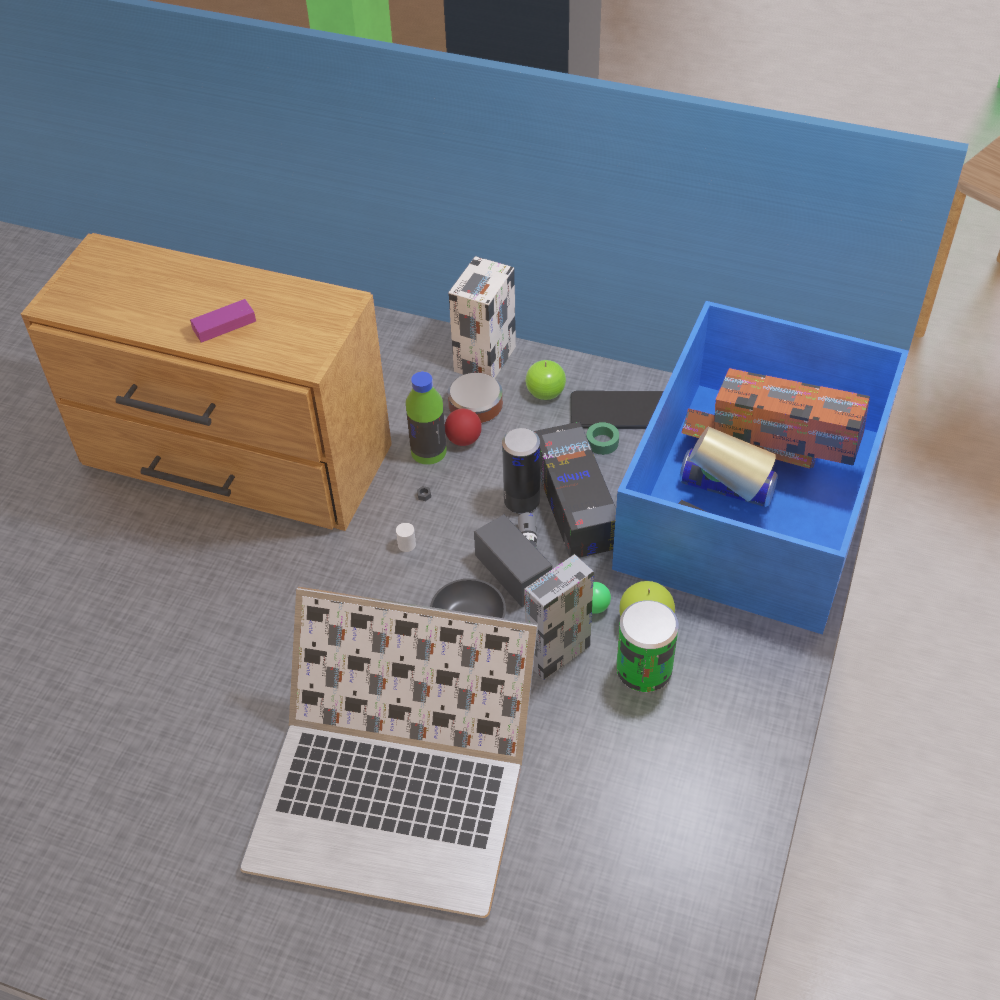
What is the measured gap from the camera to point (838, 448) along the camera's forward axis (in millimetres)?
1828

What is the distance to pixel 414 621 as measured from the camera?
162.7 cm

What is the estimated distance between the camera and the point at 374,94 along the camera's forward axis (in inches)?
88.02

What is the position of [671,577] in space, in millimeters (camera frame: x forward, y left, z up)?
(1819, -236, -107)

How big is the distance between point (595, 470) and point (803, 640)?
374 millimetres

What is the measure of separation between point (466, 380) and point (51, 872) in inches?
36.56

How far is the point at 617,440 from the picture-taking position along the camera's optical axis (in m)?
1.99

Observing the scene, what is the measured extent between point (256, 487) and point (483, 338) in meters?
0.42

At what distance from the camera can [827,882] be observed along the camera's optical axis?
2330mm

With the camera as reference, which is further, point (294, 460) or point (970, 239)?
point (970, 239)

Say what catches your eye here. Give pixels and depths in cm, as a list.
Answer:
- block [509,556]: 180.6 cm

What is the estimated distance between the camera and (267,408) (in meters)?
1.74

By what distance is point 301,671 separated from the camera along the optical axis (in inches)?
65.85

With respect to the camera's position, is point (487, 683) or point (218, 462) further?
point (218, 462)

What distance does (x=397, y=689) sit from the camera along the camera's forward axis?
1655mm

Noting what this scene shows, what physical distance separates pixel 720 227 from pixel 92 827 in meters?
1.34

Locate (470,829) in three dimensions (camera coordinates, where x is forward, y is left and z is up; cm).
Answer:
(159.5, 3.6, -39.8)

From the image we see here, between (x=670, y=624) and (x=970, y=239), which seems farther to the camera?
(x=970, y=239)
